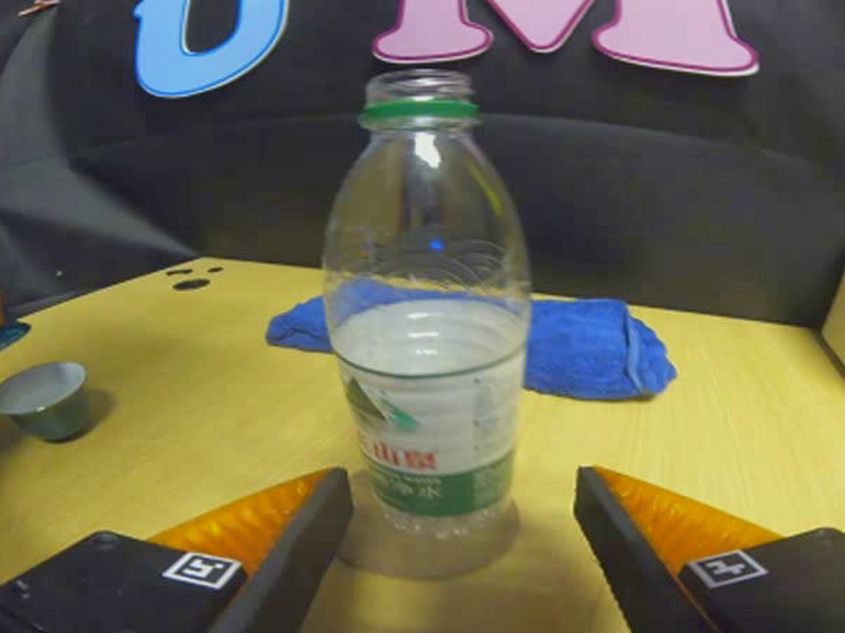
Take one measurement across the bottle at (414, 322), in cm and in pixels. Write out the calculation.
True span ≈ 6.2 cm
Edges: (327, 326), (530, 318)
Span in pixels = √((530 − 327)² + (326 − 318)²) = 203 px
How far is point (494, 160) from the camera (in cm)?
43.6
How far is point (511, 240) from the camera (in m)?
0.13
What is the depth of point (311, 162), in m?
0.49
